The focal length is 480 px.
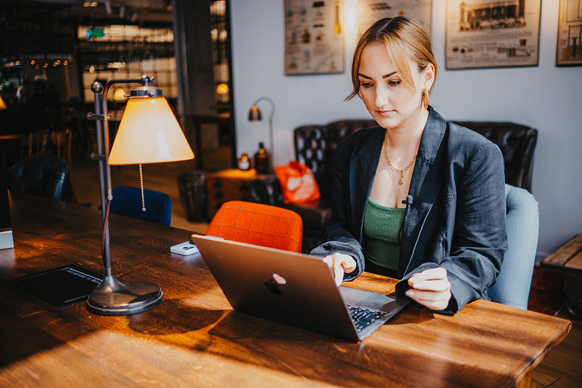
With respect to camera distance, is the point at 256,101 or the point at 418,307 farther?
the point at 256,101

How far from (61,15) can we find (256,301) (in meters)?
12.5

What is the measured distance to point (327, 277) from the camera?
0.85 meters

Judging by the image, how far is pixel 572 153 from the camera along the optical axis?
3273mm

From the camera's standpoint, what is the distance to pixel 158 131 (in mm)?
1099

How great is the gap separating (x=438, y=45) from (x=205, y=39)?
5258 millimetres

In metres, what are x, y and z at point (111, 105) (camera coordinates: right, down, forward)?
(-5.07, -2.51, 13.51)

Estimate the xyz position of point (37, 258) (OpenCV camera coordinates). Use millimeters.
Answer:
(-851, 217, 1606)

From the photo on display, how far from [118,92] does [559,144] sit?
9815 millimetres

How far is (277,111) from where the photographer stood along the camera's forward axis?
4.77 meters

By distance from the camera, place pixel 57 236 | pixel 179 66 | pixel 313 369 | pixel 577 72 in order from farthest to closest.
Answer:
1. pixel 179 66
2. pixel 577 72
3. pixel 57 236
4. pixel 313 369

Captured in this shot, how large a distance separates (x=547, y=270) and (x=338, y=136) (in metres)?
1.95

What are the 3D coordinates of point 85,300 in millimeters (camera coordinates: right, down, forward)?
(-537, 278, 1252)

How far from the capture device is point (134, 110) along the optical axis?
1116 millimetres

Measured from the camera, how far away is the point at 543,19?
3.24 meters

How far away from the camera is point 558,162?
3.32 metres

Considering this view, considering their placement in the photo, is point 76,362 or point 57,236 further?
point 57,236

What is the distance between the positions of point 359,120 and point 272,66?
3.94 feet

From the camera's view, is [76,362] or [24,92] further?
[24,92]

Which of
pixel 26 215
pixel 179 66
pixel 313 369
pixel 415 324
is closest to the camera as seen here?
pixel 313 369

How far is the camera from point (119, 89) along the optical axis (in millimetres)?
11352

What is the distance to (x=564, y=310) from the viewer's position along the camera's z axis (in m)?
2.71

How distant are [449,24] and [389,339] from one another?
3.23 metres
